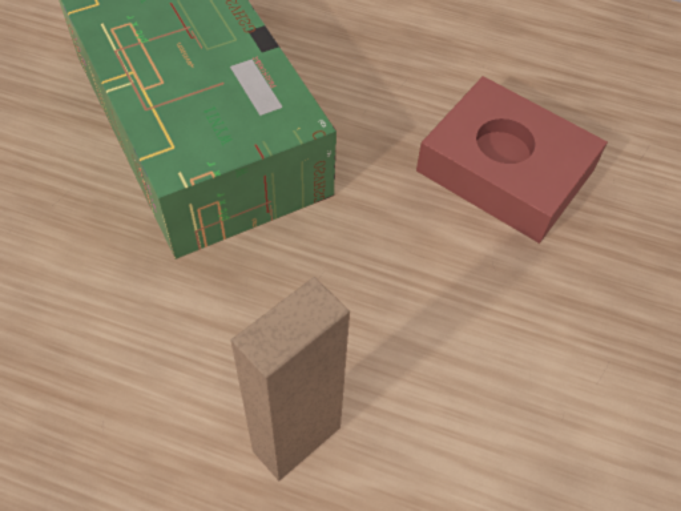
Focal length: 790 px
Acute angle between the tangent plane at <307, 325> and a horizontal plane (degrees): 0
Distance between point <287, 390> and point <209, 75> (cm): 24.6
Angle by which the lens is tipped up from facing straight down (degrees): 32
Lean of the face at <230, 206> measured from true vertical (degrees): 0
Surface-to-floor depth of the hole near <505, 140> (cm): 1.4
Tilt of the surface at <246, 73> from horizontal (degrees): 0
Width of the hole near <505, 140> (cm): 4.0
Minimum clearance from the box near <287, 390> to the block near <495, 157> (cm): 17.9
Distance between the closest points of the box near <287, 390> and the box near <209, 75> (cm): 12.7
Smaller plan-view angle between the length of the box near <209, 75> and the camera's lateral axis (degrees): 62
